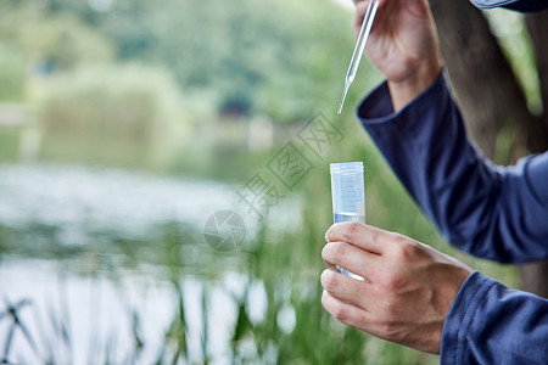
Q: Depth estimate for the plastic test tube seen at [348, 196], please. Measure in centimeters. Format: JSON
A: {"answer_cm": 77.4}
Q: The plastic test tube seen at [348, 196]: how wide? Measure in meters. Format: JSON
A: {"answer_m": 0.027}
